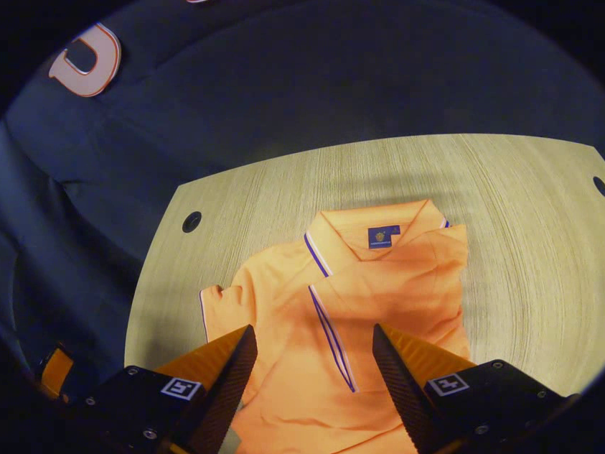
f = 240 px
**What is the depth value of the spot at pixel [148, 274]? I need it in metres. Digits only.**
0.421

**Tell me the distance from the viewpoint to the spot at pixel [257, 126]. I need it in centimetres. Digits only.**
36.8

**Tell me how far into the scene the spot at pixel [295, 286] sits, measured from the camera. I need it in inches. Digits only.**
11.0

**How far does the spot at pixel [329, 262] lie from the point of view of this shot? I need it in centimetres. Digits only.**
27.7

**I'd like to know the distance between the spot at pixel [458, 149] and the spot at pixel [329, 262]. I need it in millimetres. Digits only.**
313

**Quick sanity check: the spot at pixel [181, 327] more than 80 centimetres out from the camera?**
no

